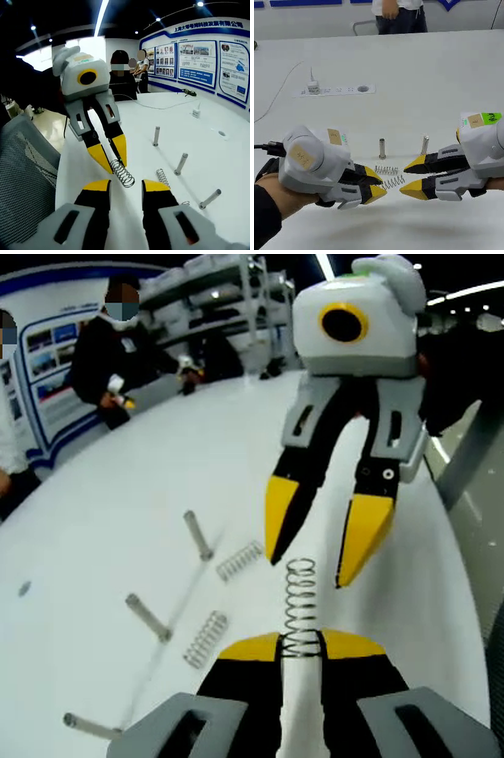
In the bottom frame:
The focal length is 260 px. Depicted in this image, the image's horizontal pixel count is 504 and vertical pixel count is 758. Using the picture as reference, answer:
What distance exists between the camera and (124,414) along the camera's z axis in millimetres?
1231

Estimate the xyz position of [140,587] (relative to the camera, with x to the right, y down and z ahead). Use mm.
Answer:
(-125, 88, 259)

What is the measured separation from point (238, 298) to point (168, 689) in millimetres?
4625

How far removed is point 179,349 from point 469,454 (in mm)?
3736

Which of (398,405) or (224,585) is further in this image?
(224,585)

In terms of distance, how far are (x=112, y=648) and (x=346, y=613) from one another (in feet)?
0.726

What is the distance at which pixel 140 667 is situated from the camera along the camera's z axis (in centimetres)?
18.2

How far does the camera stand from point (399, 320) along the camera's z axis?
9.4cm

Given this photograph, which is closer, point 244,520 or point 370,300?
point 370,300

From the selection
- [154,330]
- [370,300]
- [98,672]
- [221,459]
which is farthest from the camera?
[154,330]

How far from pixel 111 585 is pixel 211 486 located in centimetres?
21.2

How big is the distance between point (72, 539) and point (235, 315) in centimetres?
220.7

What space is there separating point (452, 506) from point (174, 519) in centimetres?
37.5

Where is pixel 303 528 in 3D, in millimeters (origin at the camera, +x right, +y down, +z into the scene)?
(56, 26, 281)

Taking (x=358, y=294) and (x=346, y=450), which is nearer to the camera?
(x=358, y=294)

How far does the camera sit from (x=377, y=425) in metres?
0.127

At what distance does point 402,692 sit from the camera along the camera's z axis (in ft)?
0.155

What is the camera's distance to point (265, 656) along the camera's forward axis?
8.2 centimetres

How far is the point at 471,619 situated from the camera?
0.140 meters

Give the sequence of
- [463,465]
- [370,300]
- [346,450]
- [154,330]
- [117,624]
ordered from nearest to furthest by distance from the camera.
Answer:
1. [370,300]
2. [117,624]
3. [463,465]
4. [346,450]
5. [154,330]

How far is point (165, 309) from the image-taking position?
244.1 cm

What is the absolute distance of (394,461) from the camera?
11.6 centimetres

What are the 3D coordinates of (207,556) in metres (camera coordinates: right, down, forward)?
(-0.049, 0.053, 0.273)
